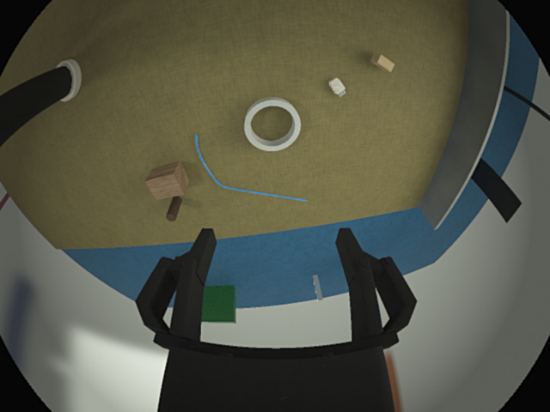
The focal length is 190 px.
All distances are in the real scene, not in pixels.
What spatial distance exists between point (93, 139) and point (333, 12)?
0.528 m

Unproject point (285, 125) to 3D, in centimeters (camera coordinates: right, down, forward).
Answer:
(2.0, -14.6, 32.3)

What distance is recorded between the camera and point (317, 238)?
2116mm

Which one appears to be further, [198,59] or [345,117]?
[345,117]

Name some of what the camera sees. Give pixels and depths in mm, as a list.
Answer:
- plug (337, 87): 264 mm
- block (168, 180): 325 mm
- cylinder (174, 209): 383 mm

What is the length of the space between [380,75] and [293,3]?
198 mm

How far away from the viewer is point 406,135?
0.344m

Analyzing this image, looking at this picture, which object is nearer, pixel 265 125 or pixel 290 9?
pixel 290 9

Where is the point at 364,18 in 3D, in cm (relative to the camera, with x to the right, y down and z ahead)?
(14.8, -31.0, 17.4)

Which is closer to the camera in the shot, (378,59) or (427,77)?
(378,59)

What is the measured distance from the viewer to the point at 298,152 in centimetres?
36.6

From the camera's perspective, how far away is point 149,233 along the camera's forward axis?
50.5 cm

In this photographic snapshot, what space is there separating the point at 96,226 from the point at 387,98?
3.003 ft

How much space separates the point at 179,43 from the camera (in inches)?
7.46

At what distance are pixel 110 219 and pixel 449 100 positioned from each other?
1.013 m

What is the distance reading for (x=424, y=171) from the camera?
42.6 cm

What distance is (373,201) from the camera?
0.495 metres

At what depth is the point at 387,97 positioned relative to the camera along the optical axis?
282 mm
